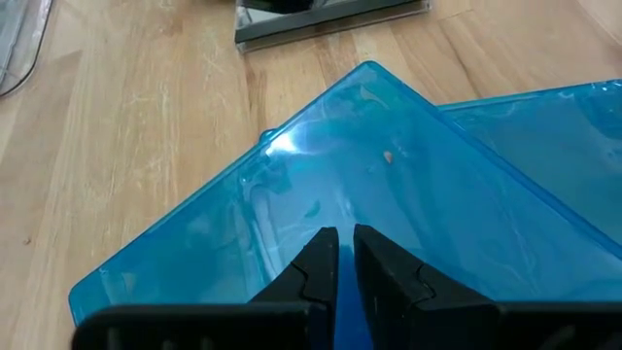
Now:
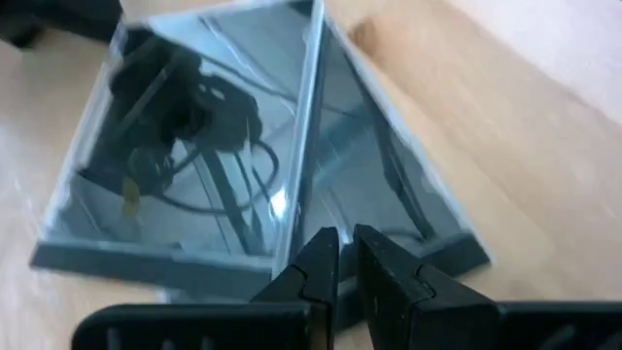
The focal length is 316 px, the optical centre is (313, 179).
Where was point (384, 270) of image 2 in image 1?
on the gripper
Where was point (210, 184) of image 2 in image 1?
out of view
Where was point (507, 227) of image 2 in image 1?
[446, 0]
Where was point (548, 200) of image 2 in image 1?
out of view
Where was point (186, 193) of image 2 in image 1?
out of view
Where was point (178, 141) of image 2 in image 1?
out of view
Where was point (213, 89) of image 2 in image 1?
out of view
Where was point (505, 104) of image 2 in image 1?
out of view
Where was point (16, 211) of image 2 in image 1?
out of view
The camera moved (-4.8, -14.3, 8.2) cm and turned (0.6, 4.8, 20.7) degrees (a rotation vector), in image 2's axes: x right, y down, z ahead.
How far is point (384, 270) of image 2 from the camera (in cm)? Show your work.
Same point in image 1: it moves with the camera, so can't triangulate
Depth ~ 7.4 cm
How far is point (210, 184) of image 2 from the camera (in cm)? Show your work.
Same point in image 1: out of view, so can't triangulate
Depth ~ 15.0 cm
